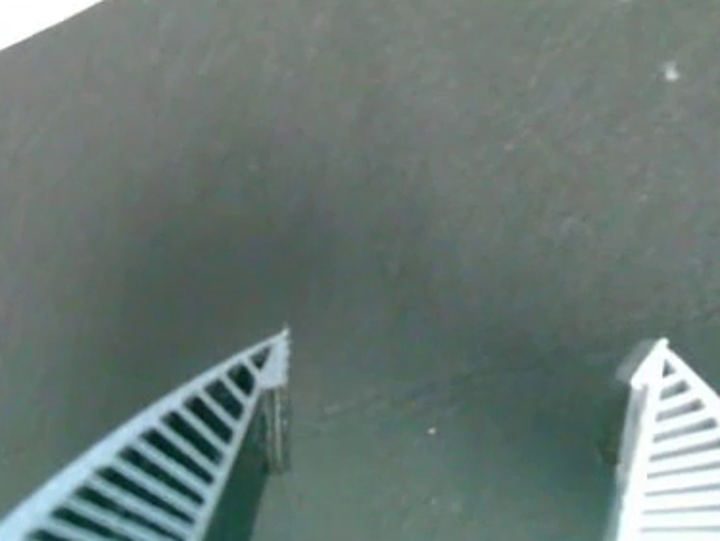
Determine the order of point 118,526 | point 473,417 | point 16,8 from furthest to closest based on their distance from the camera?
point 16,8 → point 473,417 → point 118,526

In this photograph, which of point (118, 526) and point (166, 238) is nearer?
point (118, 526)

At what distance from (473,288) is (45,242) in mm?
251

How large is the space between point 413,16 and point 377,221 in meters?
0.104

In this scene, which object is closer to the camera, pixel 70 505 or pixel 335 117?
pixel 70 505

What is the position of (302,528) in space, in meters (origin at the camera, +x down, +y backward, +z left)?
(0.111, -0.384, 0.025)

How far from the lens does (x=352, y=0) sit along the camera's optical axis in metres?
0.436

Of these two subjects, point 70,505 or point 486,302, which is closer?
point 70,505

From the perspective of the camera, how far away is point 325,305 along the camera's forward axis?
403 mm

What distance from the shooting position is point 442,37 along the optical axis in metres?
0.410

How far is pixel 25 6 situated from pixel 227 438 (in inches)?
19.88

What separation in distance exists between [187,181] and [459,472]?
0.676ft

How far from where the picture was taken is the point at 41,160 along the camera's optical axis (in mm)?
502

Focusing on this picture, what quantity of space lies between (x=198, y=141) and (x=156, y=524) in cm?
37.8

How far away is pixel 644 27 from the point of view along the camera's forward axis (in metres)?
0.371

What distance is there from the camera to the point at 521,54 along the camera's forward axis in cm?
39.2

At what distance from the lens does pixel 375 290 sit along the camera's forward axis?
395 mm

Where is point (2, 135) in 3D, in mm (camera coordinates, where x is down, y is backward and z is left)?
(-81, -521, 215)

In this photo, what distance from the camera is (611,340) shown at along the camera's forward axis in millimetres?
348

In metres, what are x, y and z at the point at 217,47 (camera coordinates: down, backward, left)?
(-0.121, -0.466, 0.077)

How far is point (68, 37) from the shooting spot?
51.6 cm

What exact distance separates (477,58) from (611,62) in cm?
6.1

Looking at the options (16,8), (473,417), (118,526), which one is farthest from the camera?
(16,8)
